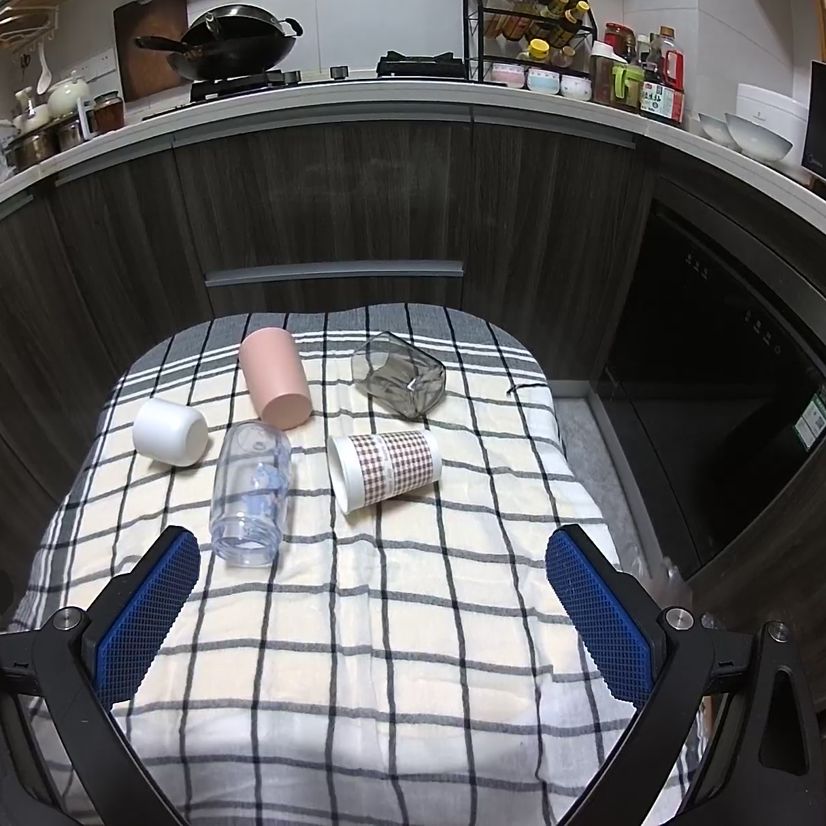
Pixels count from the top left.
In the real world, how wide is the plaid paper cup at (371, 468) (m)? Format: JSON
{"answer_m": 0.056}
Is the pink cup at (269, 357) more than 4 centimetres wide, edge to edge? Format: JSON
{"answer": true}
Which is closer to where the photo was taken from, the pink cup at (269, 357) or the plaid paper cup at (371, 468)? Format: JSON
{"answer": "plaid paper cup"}
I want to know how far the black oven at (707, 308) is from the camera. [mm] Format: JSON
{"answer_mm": 532}
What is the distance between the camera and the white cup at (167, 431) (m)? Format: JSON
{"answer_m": 0.384}
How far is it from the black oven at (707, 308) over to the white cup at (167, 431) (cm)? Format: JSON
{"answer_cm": 81.5}
